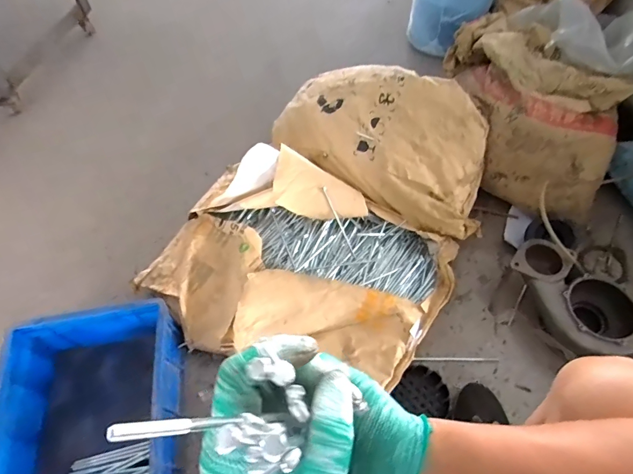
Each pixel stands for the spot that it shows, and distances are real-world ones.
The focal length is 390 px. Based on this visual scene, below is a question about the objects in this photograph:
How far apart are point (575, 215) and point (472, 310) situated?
379 mm

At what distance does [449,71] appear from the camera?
1.182 meters

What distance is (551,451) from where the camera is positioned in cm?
27.1

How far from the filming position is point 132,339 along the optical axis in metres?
0.860

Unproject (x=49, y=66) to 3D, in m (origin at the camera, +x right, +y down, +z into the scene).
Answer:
(-0.947, -0.605, 1.432)

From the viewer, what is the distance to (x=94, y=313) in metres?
0.799

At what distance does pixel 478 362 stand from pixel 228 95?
100.9cm

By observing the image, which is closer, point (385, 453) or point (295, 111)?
point (385, 453)

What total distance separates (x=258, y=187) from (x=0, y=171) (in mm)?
867

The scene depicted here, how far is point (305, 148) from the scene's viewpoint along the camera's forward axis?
100.6cm

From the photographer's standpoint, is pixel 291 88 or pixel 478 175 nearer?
pixel 478 175

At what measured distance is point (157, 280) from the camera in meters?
0.887

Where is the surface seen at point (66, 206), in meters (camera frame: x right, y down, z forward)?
(-0.685, -0.083, 1.105)

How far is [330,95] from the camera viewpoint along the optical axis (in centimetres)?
99.7

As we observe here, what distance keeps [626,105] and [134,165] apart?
1.397 meters

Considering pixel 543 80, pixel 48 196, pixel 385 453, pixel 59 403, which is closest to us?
pixel 385 453

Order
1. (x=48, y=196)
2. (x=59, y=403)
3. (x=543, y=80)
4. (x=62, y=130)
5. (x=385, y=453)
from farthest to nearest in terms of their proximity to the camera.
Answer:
(x=62, y=130)
(x=48, y=196)
(x=543, y=80)
(x=59, y=403)
(x=385, y=453)

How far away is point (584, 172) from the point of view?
0.912 metres

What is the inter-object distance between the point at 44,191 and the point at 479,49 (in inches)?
50.70

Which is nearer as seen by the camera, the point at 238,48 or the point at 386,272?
the point at 386,272

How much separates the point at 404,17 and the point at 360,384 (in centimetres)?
171.2

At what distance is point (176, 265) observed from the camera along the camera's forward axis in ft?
2.960

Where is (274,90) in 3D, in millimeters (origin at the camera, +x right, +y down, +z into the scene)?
(-130, -461, 1241)
